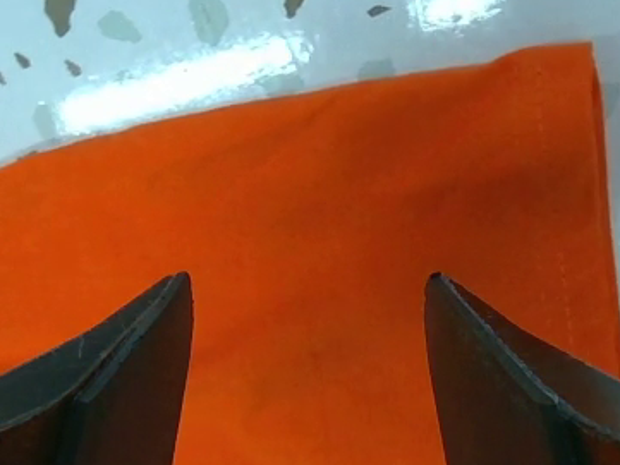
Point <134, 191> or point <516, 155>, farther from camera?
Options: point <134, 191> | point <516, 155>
point <134, 191>
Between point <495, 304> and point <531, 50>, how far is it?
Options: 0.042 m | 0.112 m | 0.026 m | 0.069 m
0.069 m
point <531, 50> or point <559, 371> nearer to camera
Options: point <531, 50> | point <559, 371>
point <559, 371>
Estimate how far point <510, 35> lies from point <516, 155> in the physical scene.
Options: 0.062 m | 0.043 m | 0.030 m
0.030 m
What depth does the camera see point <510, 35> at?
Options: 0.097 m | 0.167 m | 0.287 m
0.167 m
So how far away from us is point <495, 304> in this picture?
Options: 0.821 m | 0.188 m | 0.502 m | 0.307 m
0.188 m
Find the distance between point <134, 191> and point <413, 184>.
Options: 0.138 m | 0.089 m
0.089 m
